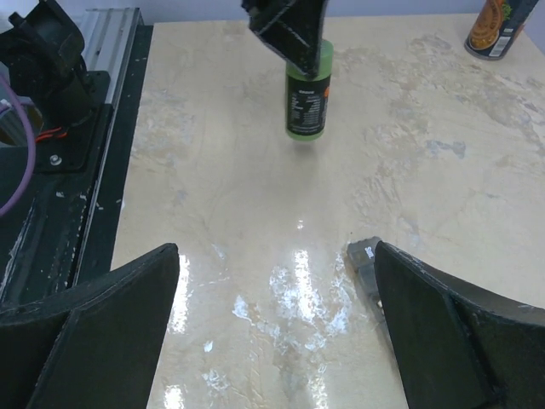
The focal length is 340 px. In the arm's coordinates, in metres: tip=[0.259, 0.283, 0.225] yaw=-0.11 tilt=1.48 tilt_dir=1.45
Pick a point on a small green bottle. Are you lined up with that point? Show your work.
Small green bottle: pixel (307, 94)
Spot straight below the gripper: (270, 351)
Gap right in the picture: about 0.035 m
Gap up in the picture: about 0.236 m
Picture right, in the arm's axes = (cos(yaw), sin(yaw)) = (cos(-0.11), sin(-0.11)) = (0.994, -0.110)
Picture up, in the arm's axes = (-sin(yaw), cos(yaw)) = (0.110, 0.994)
Move = gap right * picture right + gap up * picture up = 0.035 * (0.994, -0.110) + 0.236 * (0.110, 0.994) = (0.061, 0.231) m
New position = tip + move = (0.259, 0.283) + (0.061, 0.231) = (0.320, 0.514) m
Length of the move = sqrt(0.061^2 + 0.231^2) = 0.239 m
Lined up (within 0.02 m)? 0.239 >= 0.02, so no
